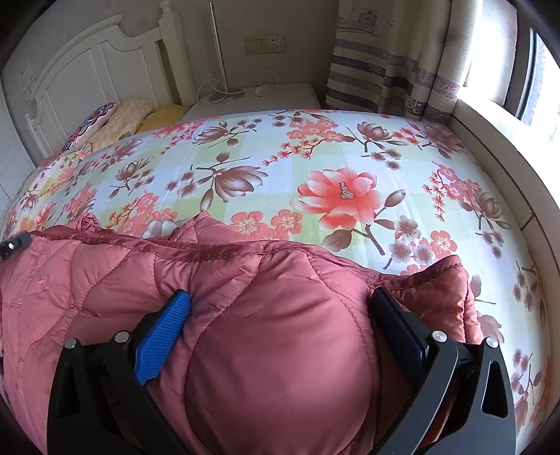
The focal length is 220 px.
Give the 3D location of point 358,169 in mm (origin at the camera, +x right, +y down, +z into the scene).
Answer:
(80, -65, 208)

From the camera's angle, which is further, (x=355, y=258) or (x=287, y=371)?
(x=355, y=258)

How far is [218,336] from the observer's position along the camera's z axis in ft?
0.30

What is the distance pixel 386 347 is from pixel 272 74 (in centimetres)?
103.1

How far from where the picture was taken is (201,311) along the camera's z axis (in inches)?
4.07

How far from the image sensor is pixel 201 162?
0.769ft

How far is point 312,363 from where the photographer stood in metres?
0.08

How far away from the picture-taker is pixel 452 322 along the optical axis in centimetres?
8.2

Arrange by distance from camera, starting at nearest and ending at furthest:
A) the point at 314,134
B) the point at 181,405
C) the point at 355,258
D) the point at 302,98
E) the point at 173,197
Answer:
the point at 181,405 → the point at 355,258 → the point at 173,197 → the point at 314,134 → the point at 302,98

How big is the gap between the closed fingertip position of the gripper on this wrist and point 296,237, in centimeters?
5.0

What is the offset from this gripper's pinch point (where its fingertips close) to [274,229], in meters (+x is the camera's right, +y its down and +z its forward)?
(-0.006, -0.039, 0.042)

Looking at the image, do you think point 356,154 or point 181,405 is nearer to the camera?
point 181,405

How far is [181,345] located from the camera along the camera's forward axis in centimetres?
9.0

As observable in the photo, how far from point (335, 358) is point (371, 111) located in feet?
2.22

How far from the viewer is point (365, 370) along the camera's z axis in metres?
0.08

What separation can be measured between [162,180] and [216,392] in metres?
0.23

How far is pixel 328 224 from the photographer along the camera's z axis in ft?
0.56

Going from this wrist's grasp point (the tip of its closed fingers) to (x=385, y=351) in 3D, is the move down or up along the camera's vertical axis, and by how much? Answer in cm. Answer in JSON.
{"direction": "down", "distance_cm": 2.2}

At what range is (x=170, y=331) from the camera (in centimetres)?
8.4

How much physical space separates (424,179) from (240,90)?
0.89 meters

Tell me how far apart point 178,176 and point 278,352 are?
0.22 metres

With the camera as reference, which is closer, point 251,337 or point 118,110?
point 251,337

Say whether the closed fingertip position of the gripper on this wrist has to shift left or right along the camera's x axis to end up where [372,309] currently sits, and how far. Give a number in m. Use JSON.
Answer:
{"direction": "right", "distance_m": 0.048}

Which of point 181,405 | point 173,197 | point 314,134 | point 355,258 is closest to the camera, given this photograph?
point 181,405

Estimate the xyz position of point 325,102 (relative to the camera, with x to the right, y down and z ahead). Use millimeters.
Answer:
(174, -503, 721)

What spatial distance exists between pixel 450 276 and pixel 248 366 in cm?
11.6

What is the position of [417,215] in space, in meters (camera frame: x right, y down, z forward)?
(0.125, -0.016, 0.169)
